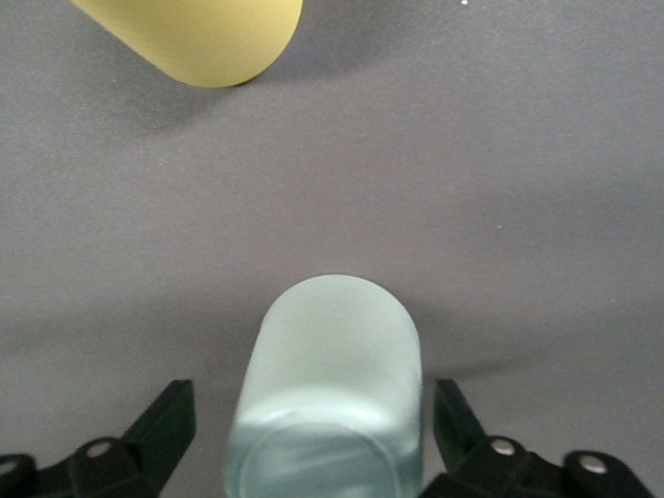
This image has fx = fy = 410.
Q: Give me the range from the camera to the surface at x=529, y=462. Use centimetres.
A: Looks like 10 cm.
Q: Give me the range from the camera to the yellow cup at x=203, y=36. Use centimetres.
A: Looks like 13 cm.
Q: Give me the range from the camera to the surface at x=115, y=246. Use centimetres.
A: Looks like 19 cm.
Q: Give me the range from the camera to the surface at x=400, y=483. Use centimetres.
A: Looks like 11 cm.
Q: Give me the range from the camera to the grey-green cup at x=330, y=397. Use centimetres.
A: Looks like 11 cm.
Q: Give me the range from the camera to the surface at x=195, y=28. Use centimetres.
A: Looks like 12 cm.
